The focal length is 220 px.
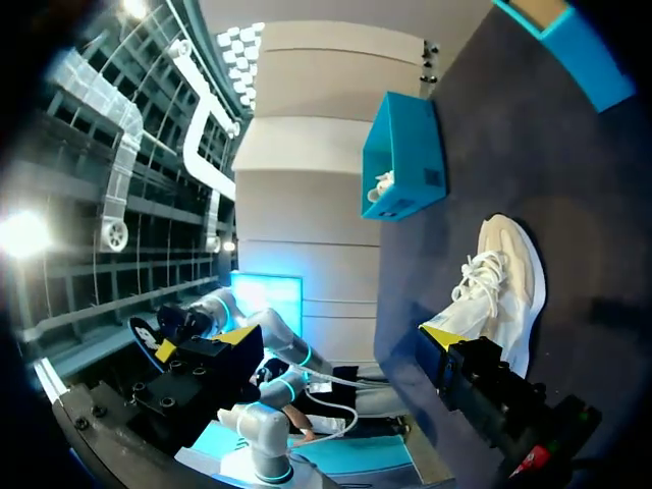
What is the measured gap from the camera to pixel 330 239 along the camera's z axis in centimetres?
206.9

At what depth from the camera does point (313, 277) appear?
83.21 inches

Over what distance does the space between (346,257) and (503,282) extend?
6.301ft

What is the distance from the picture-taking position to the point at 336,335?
2.161 meters

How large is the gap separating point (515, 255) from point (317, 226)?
185.2cm

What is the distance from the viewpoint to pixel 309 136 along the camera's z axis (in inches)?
71.89

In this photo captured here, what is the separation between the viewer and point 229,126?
16.274 ft

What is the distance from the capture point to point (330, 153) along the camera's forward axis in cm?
177.3

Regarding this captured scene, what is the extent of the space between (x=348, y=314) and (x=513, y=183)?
209.3 cm

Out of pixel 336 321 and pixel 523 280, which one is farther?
pixel 336 321

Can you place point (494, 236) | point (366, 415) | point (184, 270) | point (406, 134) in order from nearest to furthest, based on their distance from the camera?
point (494, 236), point (406, 134), point (366, 415), point (184, 270)

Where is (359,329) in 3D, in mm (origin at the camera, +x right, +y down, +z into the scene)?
(202, 846, 2194)

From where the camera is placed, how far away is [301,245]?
6.776 ft

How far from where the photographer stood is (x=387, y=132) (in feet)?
2.164

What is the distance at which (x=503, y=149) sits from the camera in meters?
0.256

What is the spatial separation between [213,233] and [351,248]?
5.614 meters

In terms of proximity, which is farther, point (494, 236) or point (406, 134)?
point (406, 134)

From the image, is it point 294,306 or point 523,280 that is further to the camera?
point 294,306

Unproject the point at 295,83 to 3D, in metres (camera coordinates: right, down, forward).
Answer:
(-0.446, -1.688, 1.639)

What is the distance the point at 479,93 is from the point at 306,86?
2041mm

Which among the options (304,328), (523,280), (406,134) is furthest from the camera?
(304,328)

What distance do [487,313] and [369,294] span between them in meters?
2.036

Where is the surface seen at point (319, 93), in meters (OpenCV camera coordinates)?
(-0.213, -1.608, 1.752)
